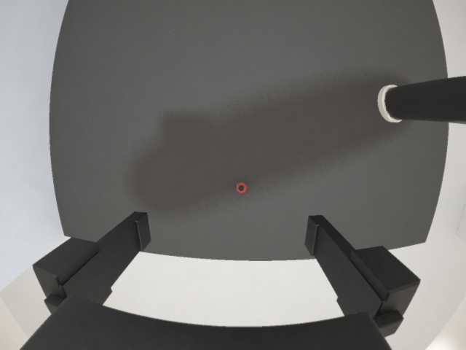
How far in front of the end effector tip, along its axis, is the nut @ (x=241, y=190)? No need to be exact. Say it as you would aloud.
Two hundred eighty-eight millimetres.
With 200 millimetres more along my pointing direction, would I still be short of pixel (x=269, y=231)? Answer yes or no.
Yes.
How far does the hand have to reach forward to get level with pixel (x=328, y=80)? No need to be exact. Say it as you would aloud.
Two hundred ninety-three millimetres.
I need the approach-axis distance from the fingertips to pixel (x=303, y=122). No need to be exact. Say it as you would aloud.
Two hundred ninety-five millimetres.
